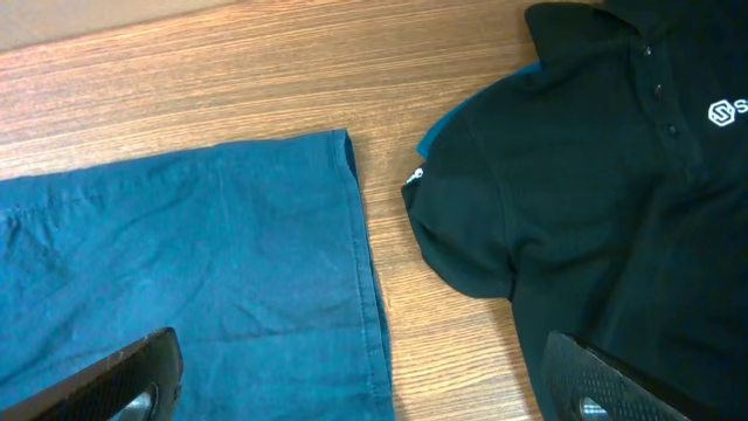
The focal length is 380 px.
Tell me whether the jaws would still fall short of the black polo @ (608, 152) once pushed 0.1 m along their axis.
yes

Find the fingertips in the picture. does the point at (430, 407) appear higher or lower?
lower

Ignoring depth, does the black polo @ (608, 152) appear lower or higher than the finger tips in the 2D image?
higher

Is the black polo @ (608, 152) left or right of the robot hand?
right

